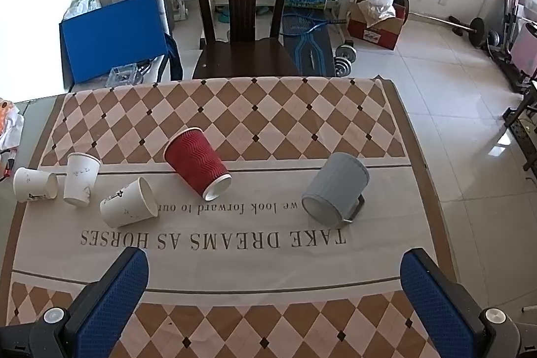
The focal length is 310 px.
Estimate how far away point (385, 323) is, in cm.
43.1
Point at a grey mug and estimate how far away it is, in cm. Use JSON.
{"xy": [335, 189], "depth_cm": 48.0}
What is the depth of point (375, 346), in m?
0.409
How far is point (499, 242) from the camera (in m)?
1.229
